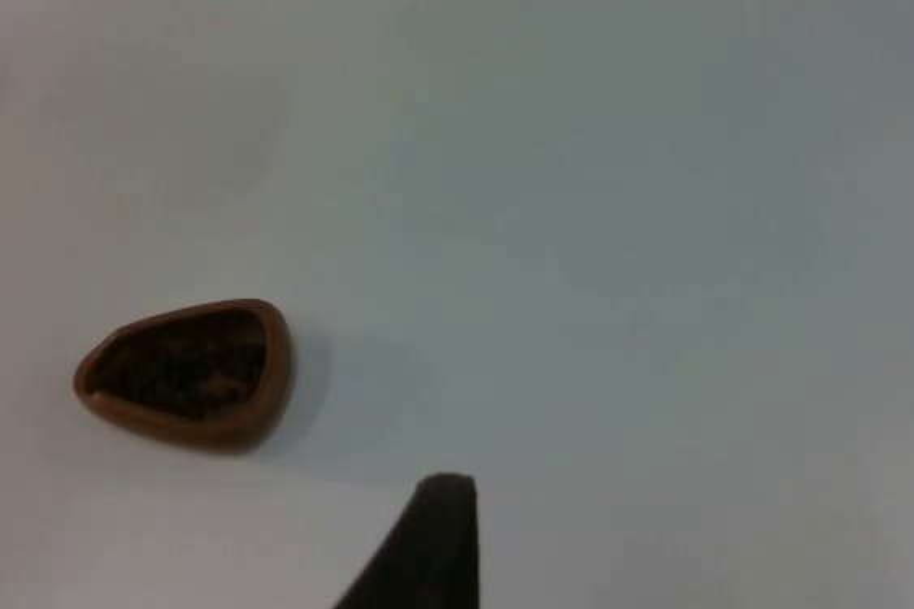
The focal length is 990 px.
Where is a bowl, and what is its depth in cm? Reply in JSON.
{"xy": [197, 375], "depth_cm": 46.4}
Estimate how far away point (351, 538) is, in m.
0.41
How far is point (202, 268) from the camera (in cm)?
50.8
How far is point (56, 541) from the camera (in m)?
0.41
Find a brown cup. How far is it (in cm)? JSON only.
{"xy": [254, 322], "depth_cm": 46.1}
